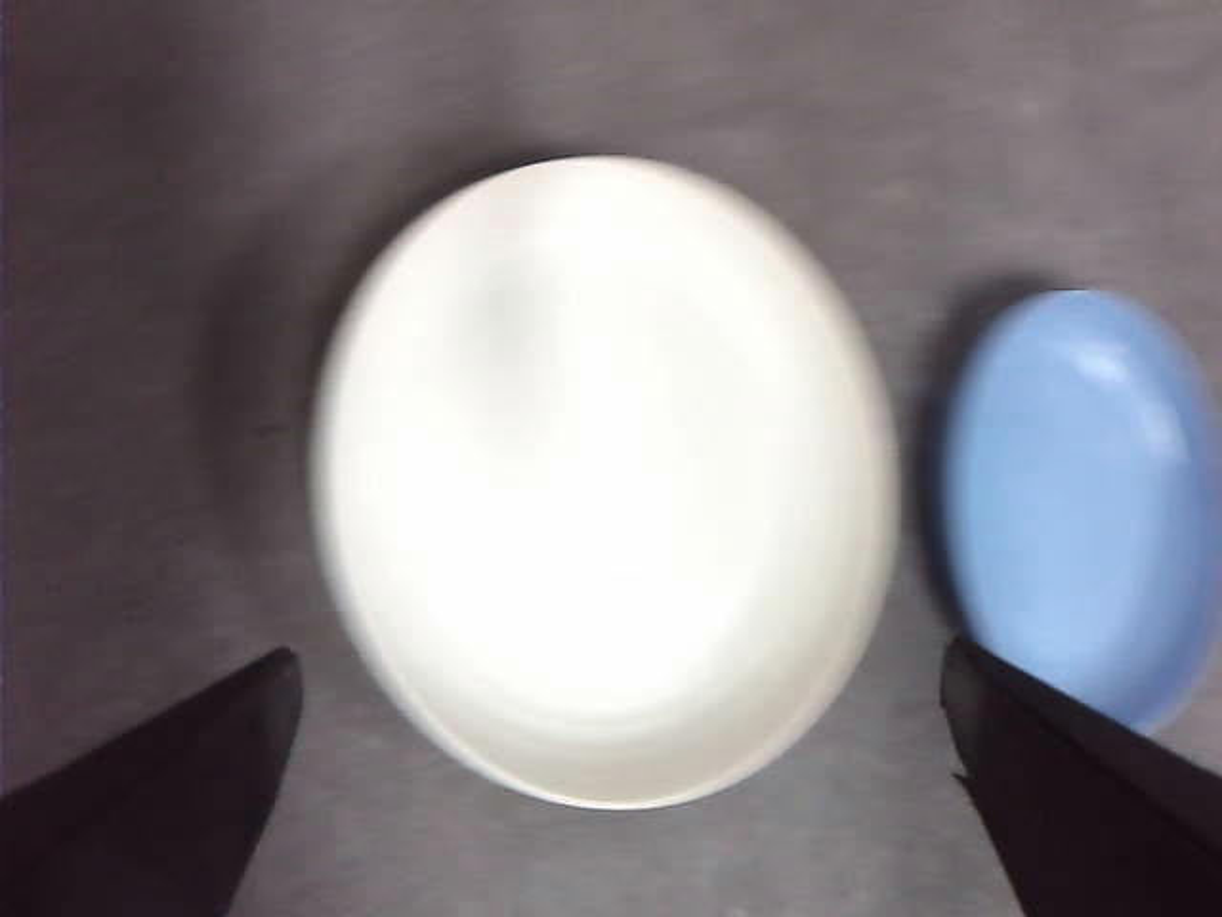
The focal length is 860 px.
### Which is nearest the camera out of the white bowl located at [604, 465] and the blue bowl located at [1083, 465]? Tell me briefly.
That's the white bowl.

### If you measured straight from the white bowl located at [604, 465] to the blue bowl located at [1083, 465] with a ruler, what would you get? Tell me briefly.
Around 251mm, point to point.

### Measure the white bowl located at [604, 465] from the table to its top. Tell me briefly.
I'd say 26mm.

